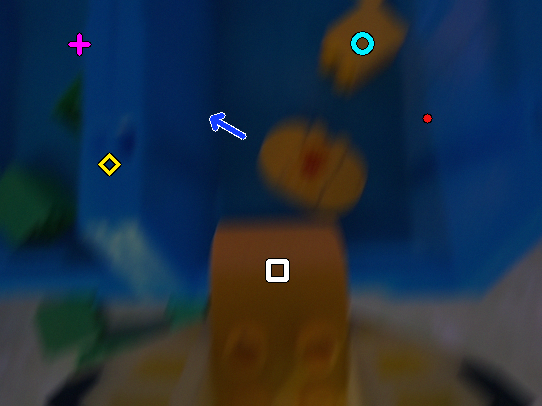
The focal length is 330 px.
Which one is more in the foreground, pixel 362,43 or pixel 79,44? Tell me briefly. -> Pixel 362,43 is closer.
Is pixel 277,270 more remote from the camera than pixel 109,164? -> nope
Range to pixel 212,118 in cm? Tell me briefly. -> Its depth is about 20.7 cm.
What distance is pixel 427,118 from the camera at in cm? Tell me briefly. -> Estimated at 18.9 cm.
